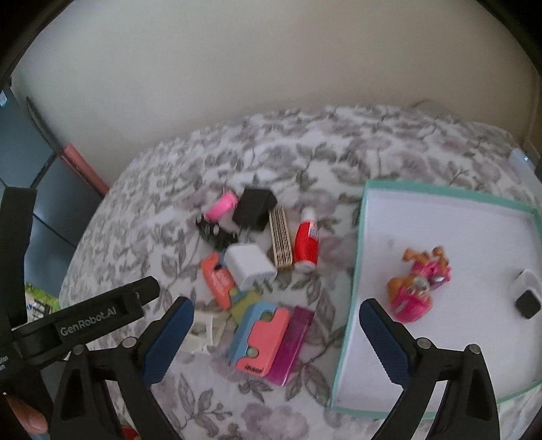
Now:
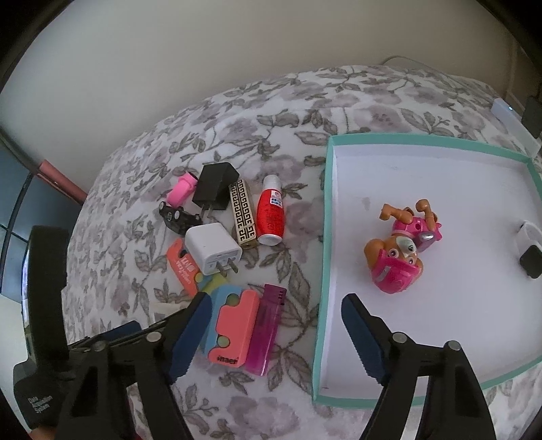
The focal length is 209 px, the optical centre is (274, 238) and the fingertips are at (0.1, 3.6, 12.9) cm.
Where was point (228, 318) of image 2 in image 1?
[260, 332]
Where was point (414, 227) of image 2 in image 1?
[429, 270]
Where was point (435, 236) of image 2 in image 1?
[445, 278]
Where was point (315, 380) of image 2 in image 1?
[334, 392]
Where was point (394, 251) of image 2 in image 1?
[411, 289]
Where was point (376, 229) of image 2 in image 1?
[397, 268]
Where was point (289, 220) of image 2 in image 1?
[322, 251]
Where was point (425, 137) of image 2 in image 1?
[448, 189]
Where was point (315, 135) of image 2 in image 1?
[351, 173]
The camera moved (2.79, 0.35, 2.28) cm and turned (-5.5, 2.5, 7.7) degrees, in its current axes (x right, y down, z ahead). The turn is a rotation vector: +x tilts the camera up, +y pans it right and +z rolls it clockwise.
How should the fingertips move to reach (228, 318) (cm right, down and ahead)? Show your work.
In image 1: (260, 332)
Lens distortion: too large to triangulate
Estimated depth ≈ 15.9 cm
Right of the camera ≈ -3.8 cm
Down from the camera ≈ 6.5 cm
From the fingertips = (right, down, depth) - fingertips = (-3.8, 6.5, 15.9) - (0.1, 3.6, 12.9) = (-3.9, 2.9, 3.0) cm
Between the fingers? no
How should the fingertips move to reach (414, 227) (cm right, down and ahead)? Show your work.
In image 1: (429, 270)
Lens distortion: too large to triangulate
Estimated depth ≈ 13.0 cm
Right of the camera ≈ 10.3 cm
Down from the camera ≈ -0.8 cm
From the fingertips = (right, down, depth) - fingertips = (10.3, -0.8, 13.0) - (0.1, 3.6, 12.9) = (10.2, -4.4, 0.1) cm
Between the fingers? no
